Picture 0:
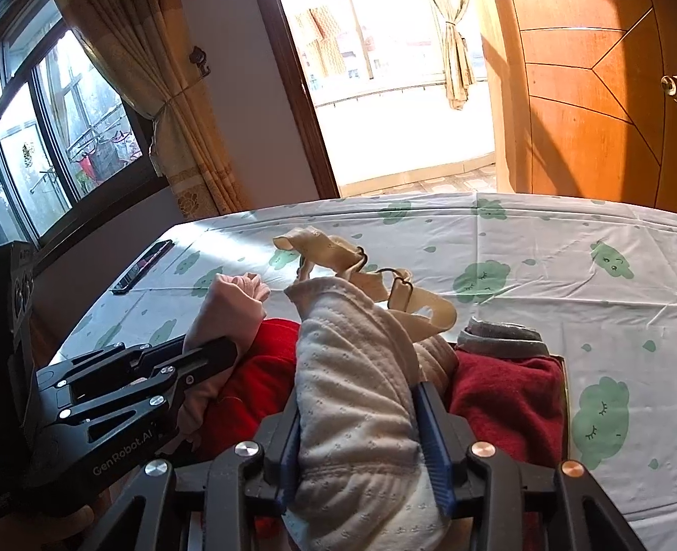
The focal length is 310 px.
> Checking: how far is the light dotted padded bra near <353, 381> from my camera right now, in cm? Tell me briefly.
9.6 centimetres, roughly.
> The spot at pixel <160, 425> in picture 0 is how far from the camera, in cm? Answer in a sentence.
It's 10.5 centimetres away.
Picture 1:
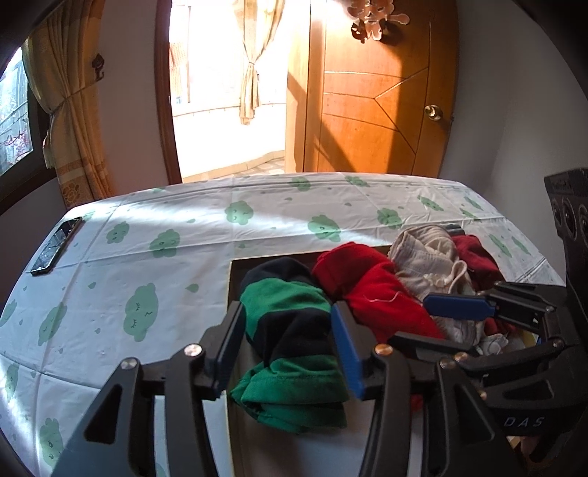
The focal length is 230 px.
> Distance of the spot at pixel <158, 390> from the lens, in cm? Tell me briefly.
Approximately 6.1 centimetres.
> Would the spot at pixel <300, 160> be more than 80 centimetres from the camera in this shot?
Yes.
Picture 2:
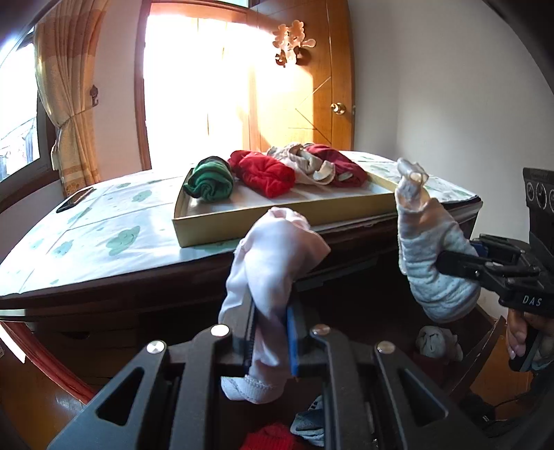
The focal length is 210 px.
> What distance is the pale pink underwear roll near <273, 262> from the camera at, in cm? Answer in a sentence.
The pale pink underwear roll near <273, 262> sits about 10.1 centimetres away.
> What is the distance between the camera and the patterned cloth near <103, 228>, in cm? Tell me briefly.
23.6 centimetres.
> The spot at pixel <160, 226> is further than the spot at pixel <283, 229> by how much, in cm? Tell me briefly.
Something like 12.6 centimetres.
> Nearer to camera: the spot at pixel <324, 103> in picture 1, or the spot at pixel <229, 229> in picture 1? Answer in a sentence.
The spot at pixel <229, 229> in picture 1 is in front.
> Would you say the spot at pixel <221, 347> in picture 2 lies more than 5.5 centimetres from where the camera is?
Yes.
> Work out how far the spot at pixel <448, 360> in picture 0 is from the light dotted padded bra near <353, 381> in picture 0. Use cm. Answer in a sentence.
I get 6.5 centimetres.
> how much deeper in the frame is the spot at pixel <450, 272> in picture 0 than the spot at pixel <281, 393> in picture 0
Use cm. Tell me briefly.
Something like 11.0 centimetres.
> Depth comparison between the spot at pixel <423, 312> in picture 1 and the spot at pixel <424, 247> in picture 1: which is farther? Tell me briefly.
Farther: the spot at pixel <424, 247> in picture 1
